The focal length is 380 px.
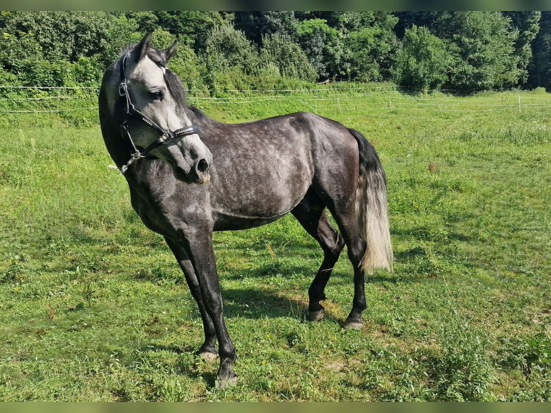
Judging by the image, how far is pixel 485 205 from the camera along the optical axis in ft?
6.38

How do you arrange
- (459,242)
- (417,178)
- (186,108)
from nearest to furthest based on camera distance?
(186,108) → (459,242) → (417,178)

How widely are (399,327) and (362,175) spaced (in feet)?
5.68

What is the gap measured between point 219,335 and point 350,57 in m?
26.7

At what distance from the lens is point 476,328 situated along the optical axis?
3787 mm

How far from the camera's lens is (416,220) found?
7.45 metres

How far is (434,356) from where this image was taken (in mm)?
3459

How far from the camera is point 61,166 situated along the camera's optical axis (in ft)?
35.0

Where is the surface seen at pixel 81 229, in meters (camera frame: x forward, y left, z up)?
(7.47, 3.77, -0.44)

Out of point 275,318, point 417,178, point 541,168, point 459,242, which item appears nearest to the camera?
point 541,168

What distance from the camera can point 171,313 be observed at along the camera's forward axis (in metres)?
4.70

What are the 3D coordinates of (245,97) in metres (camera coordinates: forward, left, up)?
(21.67, 1.67, 6.12)

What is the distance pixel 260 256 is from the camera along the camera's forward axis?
6395 millimetres

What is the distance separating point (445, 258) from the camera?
18.8 feet

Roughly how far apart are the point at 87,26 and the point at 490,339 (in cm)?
2527

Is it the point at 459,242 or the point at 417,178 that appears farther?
the point at 417,178

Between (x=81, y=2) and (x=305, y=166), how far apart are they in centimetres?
245

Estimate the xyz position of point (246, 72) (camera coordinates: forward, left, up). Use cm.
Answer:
(2483, 188, 864)

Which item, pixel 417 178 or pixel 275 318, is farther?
pixel 417 178

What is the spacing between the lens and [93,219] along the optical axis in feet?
25.7

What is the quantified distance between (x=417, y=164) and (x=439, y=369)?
886cm

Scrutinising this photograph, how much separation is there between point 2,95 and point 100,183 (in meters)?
9.32
